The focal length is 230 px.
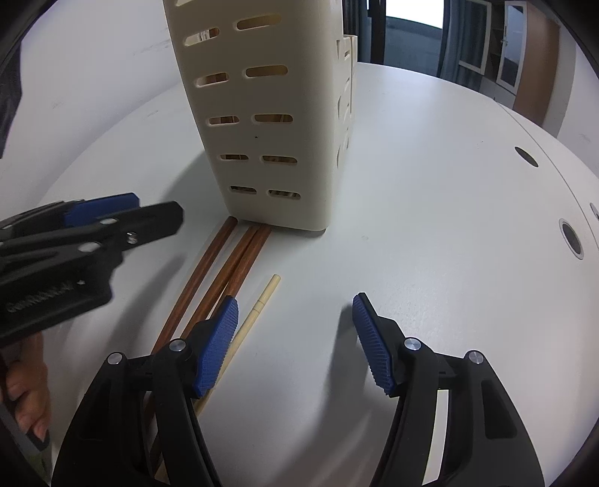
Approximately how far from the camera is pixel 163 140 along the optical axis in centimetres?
29.3

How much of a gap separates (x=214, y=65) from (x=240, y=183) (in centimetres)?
7.1

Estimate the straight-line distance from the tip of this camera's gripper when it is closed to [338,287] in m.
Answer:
0.025

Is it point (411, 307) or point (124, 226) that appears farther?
point (411, 307)

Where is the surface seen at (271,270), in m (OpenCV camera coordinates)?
(-0.018, 0.015, 0.143)

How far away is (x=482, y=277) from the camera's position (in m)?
0.127

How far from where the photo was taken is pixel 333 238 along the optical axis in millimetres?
155

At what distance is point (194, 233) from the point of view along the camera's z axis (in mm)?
164

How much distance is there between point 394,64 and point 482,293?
10.492 ft

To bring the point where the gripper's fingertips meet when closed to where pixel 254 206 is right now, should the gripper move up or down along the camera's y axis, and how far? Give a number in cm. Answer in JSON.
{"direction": "up", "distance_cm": 6.1}

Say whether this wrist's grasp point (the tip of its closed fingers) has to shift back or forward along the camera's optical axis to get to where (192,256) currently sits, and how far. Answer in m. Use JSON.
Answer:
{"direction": "forward", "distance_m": 0.023}

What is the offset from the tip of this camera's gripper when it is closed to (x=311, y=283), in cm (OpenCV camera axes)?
(0.6, -1.4, 0.8)

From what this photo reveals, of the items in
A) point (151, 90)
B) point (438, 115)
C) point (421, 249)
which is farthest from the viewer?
point (151, 90)

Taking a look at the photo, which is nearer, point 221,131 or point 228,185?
point 221,131

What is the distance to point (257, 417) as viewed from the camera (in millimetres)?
92

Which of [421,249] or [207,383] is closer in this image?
[207,383]

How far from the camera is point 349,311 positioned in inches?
4.88

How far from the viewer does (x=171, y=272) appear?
147mm

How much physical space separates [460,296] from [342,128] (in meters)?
0.133

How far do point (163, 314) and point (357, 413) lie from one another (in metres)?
0.131

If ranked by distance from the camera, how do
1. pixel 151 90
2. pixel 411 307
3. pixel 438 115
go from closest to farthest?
pixel 411 307, pixel 438 115, pixel 151 90

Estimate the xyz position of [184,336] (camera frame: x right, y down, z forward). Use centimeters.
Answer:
(-6.7, 5.2, 11.4)

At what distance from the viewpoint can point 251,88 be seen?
81 mm

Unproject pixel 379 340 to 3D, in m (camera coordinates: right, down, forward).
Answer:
(0.031, 0.037, 0.081)

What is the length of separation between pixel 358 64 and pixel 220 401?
81.8 cm

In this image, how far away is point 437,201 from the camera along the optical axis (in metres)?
0.170

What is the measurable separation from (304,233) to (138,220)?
0.347ft
